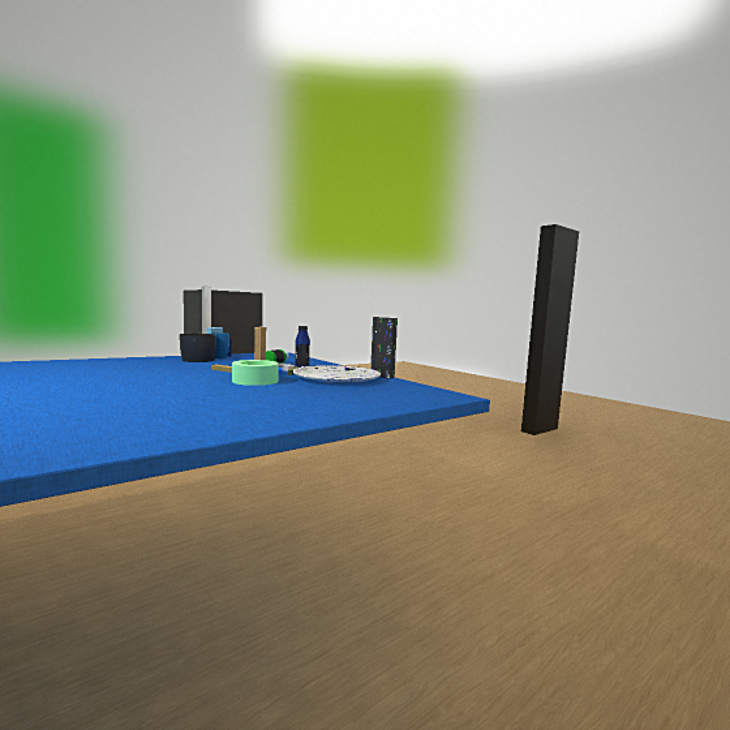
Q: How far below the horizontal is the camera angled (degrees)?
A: 8 degrees
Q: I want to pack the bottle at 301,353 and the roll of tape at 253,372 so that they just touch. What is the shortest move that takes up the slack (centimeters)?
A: 17.1 cm
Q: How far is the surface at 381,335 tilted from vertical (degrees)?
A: 0 degrees
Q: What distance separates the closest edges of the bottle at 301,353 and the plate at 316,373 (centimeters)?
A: 4.4 cm
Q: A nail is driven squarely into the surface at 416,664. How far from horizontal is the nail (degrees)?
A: 90 degrees
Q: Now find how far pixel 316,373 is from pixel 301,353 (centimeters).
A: 10.6 cm
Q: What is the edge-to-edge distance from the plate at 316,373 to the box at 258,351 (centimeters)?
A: 11.0 cm
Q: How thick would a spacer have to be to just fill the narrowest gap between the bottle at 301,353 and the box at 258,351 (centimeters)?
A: 9.2 cm
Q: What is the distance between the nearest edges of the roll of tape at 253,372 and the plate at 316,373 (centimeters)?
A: 4.5 cm
